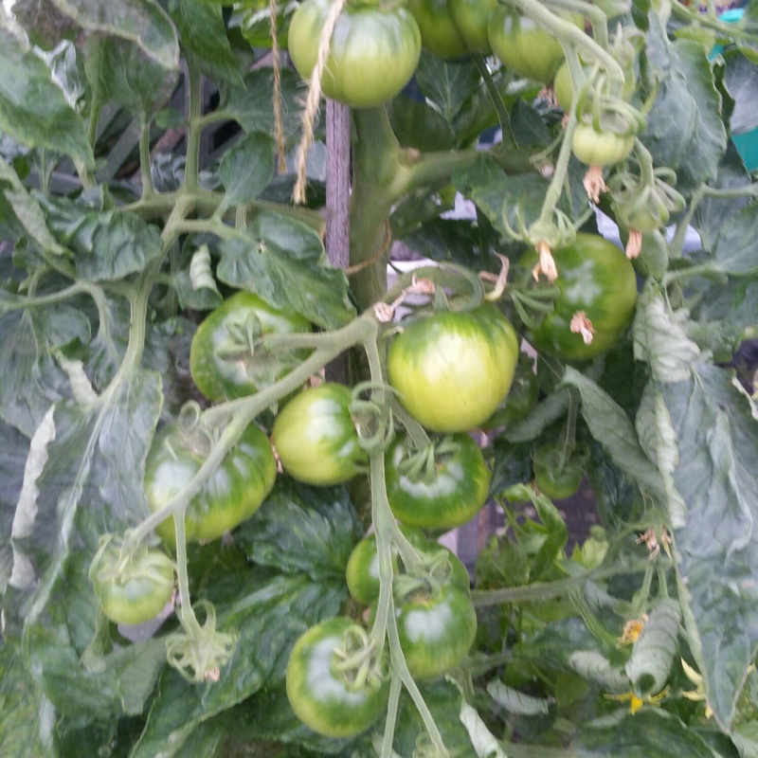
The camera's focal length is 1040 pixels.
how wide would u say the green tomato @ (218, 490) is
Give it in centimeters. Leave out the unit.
6.6
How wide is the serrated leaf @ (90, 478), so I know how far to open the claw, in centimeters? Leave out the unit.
5.9
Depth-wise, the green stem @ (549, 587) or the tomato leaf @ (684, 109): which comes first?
tomato leaf
